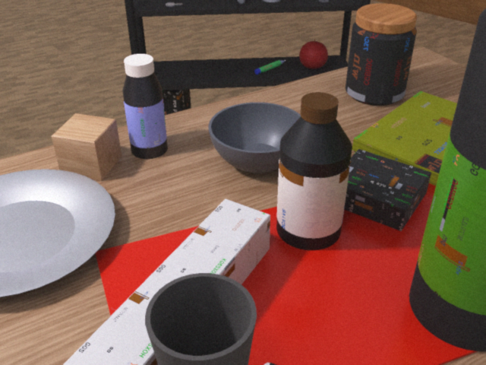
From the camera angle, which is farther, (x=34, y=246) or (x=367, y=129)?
(x=367, y=129)

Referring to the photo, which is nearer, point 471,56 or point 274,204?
point 471,56

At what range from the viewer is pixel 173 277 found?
16.50 inches

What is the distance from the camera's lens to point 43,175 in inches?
22.65

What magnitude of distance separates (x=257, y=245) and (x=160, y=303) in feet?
0.490

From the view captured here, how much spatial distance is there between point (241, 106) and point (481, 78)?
350mm

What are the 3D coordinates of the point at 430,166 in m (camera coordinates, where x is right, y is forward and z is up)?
(0.198, 0.584, 0.017)

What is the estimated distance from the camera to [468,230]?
1.188 feet

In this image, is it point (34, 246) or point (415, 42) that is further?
point (415, 42)

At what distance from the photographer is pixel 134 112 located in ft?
1.948

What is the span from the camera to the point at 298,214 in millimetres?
482

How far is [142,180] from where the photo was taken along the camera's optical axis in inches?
23.42

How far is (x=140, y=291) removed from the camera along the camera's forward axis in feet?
1.339

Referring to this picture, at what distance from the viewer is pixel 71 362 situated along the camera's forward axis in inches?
14.14

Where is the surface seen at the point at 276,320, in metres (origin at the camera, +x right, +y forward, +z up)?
(0.027, 0.438, -0.109)

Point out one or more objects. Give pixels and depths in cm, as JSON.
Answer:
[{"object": "jar", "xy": [380, 53], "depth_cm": 68.0}, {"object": "bottle", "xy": [144, 108], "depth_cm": 59.0}]

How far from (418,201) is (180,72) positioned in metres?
1.190

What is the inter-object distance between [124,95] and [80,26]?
9.105 feet
